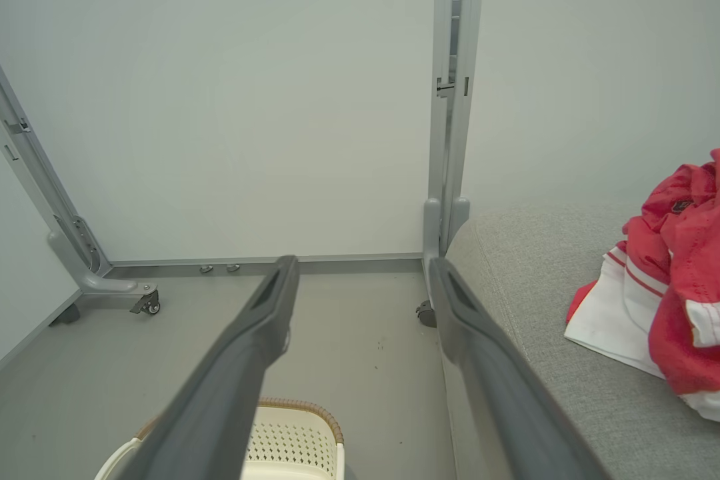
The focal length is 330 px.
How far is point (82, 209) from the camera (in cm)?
88.1
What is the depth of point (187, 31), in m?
0.64
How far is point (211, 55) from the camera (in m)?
0.66
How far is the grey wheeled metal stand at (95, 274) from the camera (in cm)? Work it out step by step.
True size ≈ 28.4 cm
Opposite edges: (56, 253), (159, 310)
Apparent size = √((159 - 56)² + (310 - 253)²) = 118 px
Distance = focal length × true size / apparent size = 330 × 28.4 / 118 = 79.4 cm
